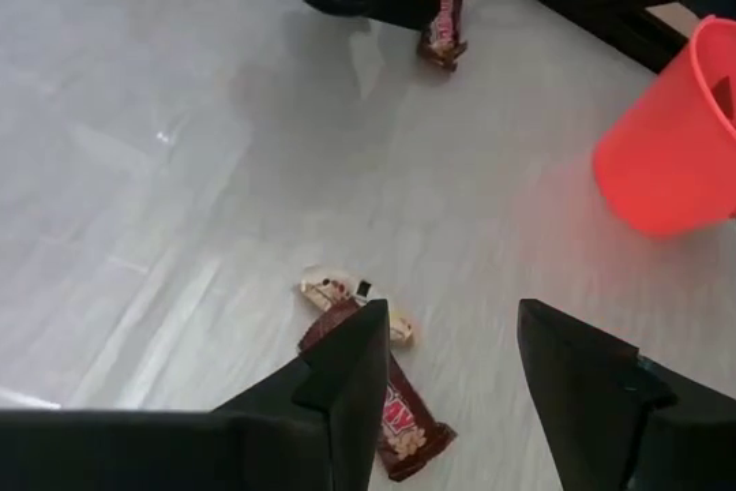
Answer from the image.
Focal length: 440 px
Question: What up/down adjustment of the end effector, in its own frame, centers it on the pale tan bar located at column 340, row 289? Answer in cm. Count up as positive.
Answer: -5.1

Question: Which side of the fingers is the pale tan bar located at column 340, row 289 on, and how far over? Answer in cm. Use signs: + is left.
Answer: +5.2

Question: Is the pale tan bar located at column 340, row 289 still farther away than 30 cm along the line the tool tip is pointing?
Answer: no

